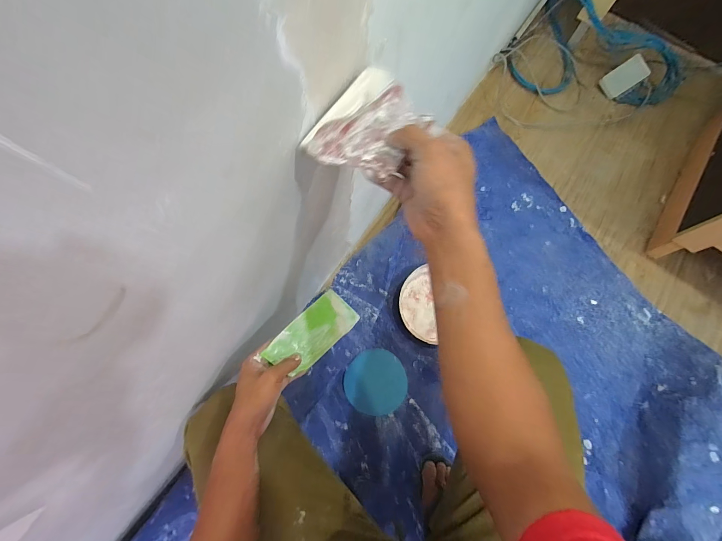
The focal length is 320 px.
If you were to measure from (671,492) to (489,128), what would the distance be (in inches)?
39.62

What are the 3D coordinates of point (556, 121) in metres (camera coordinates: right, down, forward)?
(0.644, -0.489, 1.067)

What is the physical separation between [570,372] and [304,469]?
0.70 meters

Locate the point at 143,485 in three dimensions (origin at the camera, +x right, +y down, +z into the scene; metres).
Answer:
(-0.347, 0.343, 0.518)

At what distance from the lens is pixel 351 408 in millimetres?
762

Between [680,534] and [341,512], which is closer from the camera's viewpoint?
[341,512]

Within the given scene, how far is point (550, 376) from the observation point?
1.737ft

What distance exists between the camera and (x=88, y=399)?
281mm

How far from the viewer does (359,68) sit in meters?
0.36

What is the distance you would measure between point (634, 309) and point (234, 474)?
1012 millimetres

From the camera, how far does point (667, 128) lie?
1083mm

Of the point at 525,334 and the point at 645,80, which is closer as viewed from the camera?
the point at 525,334

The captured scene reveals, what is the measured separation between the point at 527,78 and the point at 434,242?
1127 millimetres

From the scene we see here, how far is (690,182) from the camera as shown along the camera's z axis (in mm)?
980

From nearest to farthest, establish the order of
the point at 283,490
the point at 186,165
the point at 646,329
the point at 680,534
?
1. the point at 186,165
2. the point at 283,490
3. the point at 680,534
4. the point at 646,329

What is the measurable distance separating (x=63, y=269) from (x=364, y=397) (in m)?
0.68

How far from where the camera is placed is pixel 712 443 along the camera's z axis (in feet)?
2.19

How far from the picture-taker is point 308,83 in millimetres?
305

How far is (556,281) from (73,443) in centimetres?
100.7

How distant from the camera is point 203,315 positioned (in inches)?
15.08

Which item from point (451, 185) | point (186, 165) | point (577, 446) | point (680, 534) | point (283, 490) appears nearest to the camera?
point (186, 165)

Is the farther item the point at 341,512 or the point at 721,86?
the point at 721,86

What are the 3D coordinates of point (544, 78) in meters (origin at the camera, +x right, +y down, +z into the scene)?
(0.624, -0.652, 1.104)
